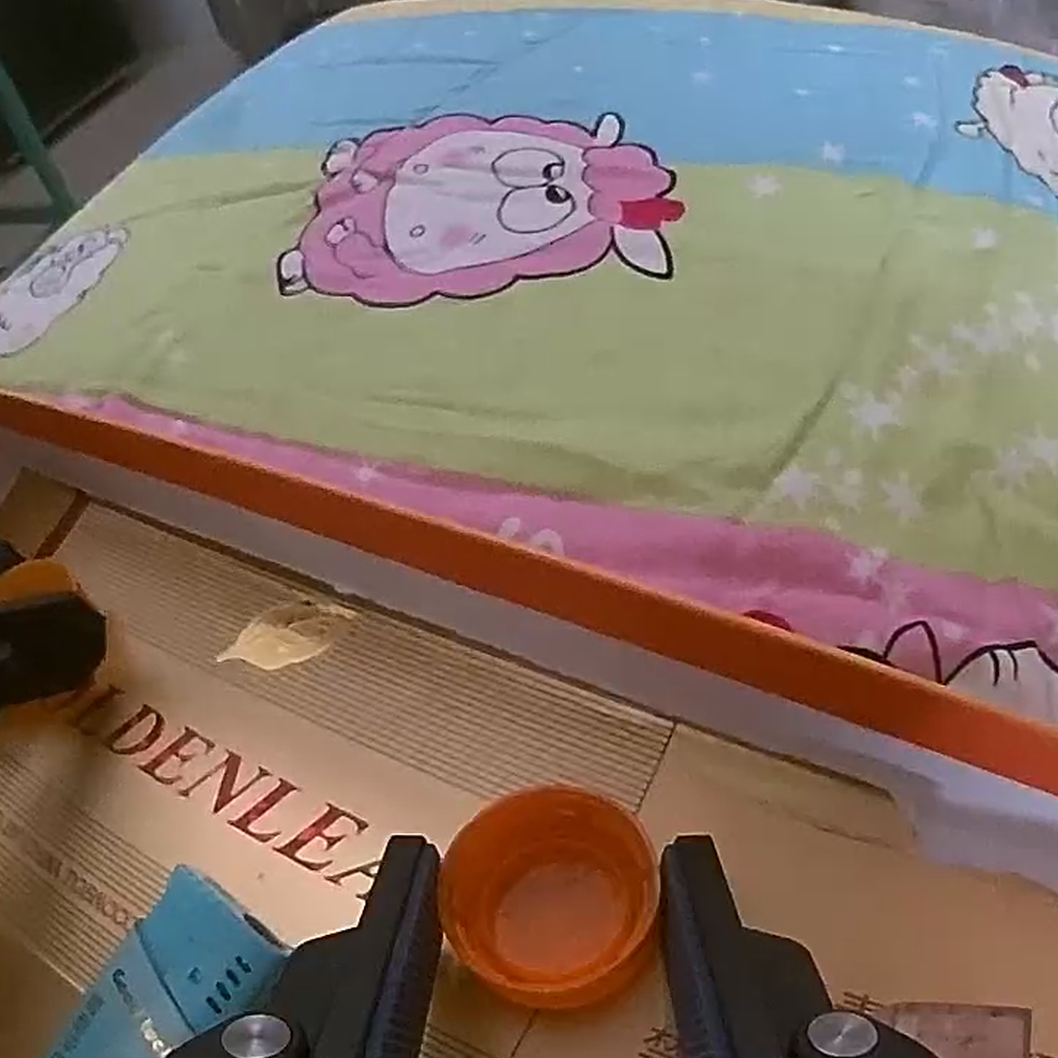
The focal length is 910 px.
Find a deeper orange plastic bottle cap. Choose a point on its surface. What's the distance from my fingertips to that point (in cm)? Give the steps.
Where the fingertips would meet: at (564, 879), depth ≈ 12.9 cm
Deeper orange plastic bottle cap: at (553, 872), depth ≈ 13.0 cm
Ahead = object depth − fingertip depth = 13.0 − 12.9 = 0.1 cm
Right of the fingertips ≈ -0.2 cm
Down from the fingertips ≈ -0.1 cm
Total distance = √(ahead² + right² + down²) = √(0.1² + (-0.2)² + (-0.1)²) = 0.2 cm
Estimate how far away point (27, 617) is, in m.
0.142
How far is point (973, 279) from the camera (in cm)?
19.3
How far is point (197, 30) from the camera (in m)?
2.032
